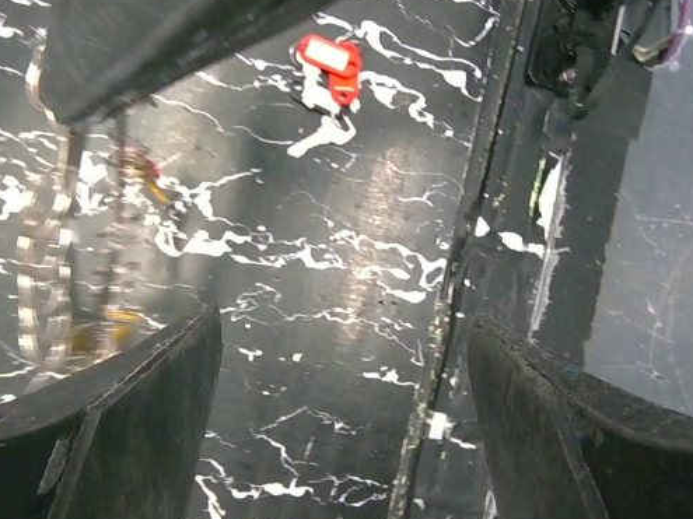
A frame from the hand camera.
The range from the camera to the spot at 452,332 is 17.1 inches.
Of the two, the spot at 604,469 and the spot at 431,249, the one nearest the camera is the spot at 604,469.
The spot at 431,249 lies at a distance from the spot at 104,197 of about 9.6 inches.
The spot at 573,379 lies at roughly 3.8 inches from the camera.
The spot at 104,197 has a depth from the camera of 15.1 inches.
